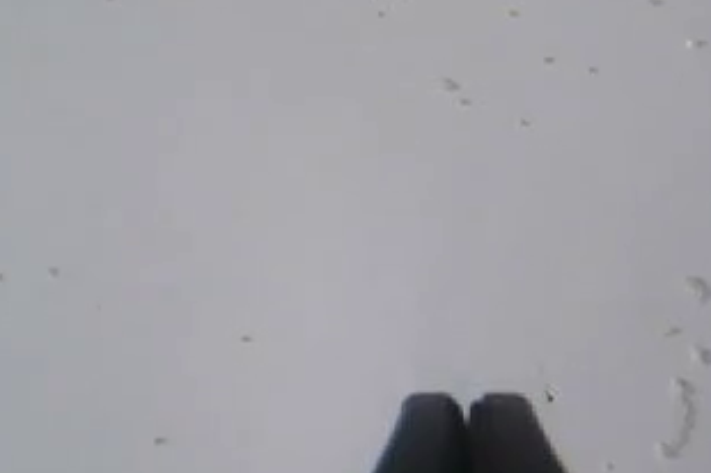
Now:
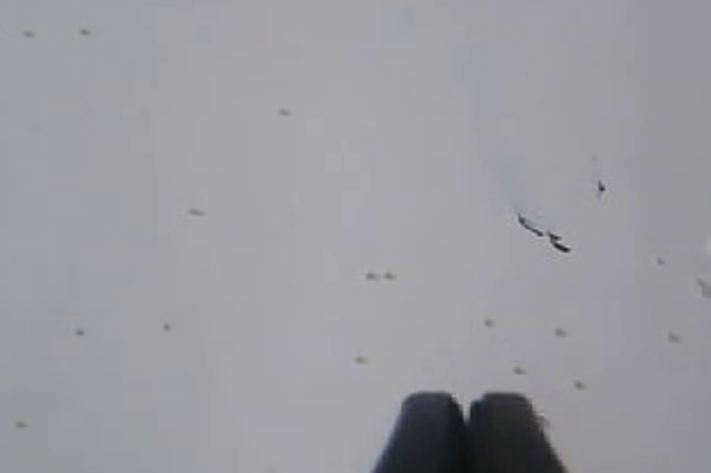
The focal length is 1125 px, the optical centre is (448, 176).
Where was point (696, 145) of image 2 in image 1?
[636, 353]
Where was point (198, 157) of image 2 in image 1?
[168, 385]
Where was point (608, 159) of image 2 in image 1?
[556, 370]
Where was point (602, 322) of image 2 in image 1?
out of view
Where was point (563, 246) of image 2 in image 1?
hidden
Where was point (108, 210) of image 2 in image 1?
[83, 441]
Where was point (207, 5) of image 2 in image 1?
[175, 240]
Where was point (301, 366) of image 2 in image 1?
out of view
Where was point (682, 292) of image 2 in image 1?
out of view
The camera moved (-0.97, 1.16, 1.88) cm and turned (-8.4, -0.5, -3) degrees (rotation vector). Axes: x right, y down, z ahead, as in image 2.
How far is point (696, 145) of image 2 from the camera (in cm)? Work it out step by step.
Same point in image 1: (636, 353)
Lens distortion: small
Without the rotation = (636, 353) rotated by (8.4, 0.5, 3) degrees = (639, 197)
Disparity in x = 639 - 696 = -57 px
Pixels from centre = 639 - 448 = 191 px
Depth = (focal length × move right - pixels from centre × move ahead) / disparity = (1125 × (-0.97) - 191 × 1.88) / (-57) = (-1091.25 - 359.08) / (-57) = -1450.33 / (-57) = 25.4 cm
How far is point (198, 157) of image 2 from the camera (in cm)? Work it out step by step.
Same point in image 1: (168, 385)
Lens distortion: small
Without the rotation = (168, 385) rotated by (8.4, 0.5, 3) degrees = (176, 203)
Disparity in y = 203 - 157 = 46 px
Pixels from centre = 203 - 176 = 27 px
Depth = (focal length × move down - pixels from centre × move ahead) / disparity = (1125 × 1.16 - 27 × 1.88) / 46 = (1305 - 50.76) / 46 = 1254.24 / 46 = 27.3 cm
